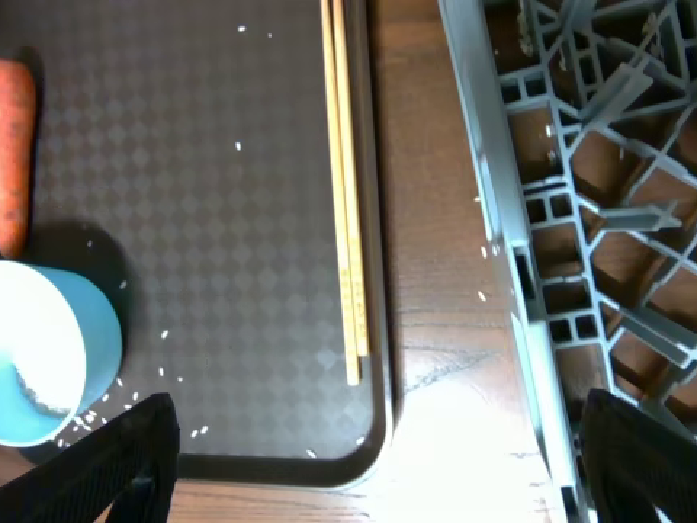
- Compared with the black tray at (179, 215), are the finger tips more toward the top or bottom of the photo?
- The finger tips are closer to the bottom edge than the black tray at (179, 215).
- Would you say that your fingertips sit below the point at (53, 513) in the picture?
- No.
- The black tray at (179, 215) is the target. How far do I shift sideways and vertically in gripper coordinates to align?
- Move the gripper 13.9 cm to the left and 3.4 cm down.
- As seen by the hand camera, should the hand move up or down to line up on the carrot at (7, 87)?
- It's up.
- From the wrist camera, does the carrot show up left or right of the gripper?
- Left, that's it.
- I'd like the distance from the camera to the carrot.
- 31.1 cm from the camera.
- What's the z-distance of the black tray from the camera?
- I'd say 31.6 cm.
